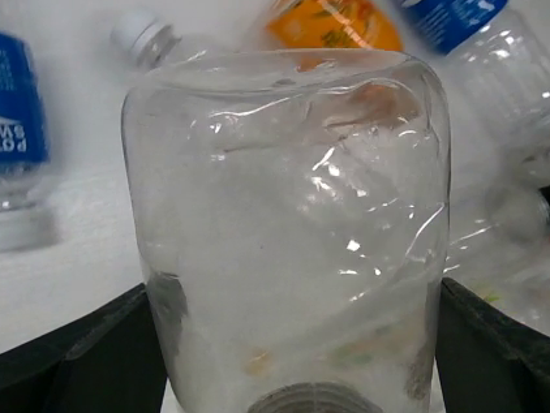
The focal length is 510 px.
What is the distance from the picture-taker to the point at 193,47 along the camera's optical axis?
310mm

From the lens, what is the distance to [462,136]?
0.40 metres

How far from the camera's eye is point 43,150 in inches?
11.72

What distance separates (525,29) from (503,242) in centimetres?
16.6

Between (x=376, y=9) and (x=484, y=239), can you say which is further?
(x=484, y=239)

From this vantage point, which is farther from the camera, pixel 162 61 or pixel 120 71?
pixel 120 71

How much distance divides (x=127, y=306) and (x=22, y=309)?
24.6cm

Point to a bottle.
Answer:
(297, 231)

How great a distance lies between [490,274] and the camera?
15.74 inches

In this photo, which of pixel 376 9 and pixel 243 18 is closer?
pixel 376 9

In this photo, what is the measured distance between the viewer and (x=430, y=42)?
1.244ft

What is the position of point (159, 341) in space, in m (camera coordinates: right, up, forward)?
(-0.028, -0.034, 0.129)

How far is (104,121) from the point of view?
34.3 centimetres

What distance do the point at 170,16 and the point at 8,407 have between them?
328mm

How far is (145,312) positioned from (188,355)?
0.07 meters

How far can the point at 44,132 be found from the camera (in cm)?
30.2

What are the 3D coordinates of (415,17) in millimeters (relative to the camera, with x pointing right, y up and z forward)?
(104, 140, 372)

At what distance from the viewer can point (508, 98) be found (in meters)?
0.41
